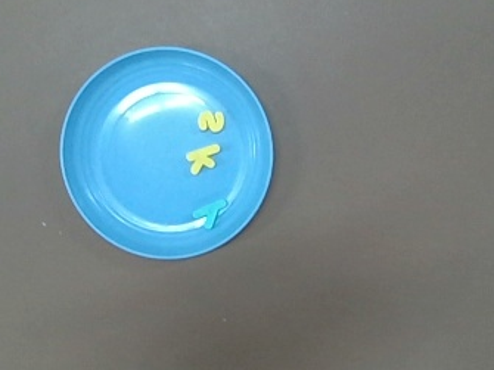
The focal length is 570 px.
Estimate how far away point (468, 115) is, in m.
0.556
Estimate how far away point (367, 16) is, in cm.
54.4
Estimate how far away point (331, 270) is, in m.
0.571
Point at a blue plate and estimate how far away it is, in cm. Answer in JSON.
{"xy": [165, 152], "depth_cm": 54.7}
